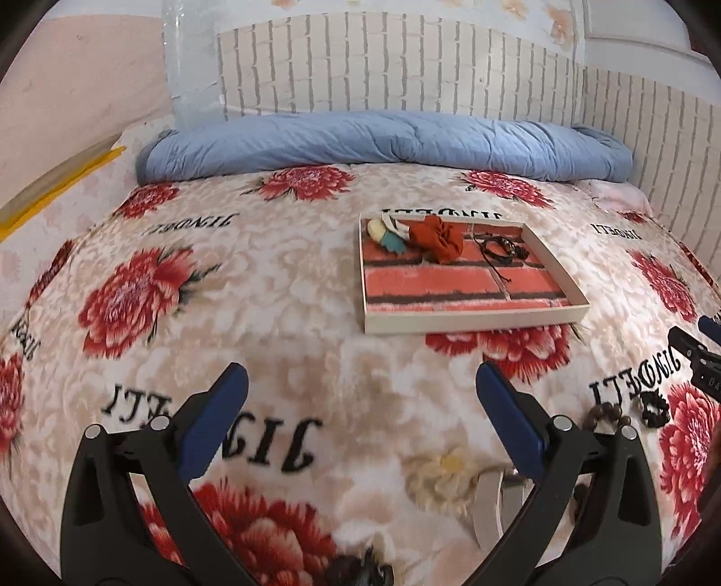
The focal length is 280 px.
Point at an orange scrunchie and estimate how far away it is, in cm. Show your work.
Position in the image: (439, 236)
Opposite edges: (419, 222), (461, 253)
Size in the image = sqrt((461 - 419)**2 + (253 - 222)**2) = 52 px
Actual size ~ 8.1 cm
Distance = focal length * actual size / size in the image = 280 * 8.1 / 52 = 43.6 cm
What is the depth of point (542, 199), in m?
0.66
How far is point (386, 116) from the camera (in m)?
0.82
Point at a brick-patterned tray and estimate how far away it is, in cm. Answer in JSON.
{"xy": [411, 294], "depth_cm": 36.3}
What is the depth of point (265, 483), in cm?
18.2
